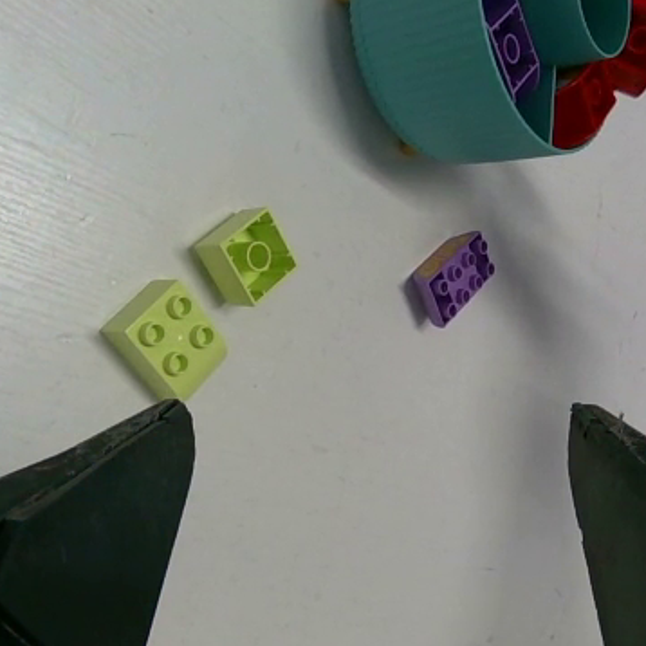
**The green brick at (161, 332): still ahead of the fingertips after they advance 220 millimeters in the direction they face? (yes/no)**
No.

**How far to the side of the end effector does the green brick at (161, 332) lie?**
3.5 inches left.

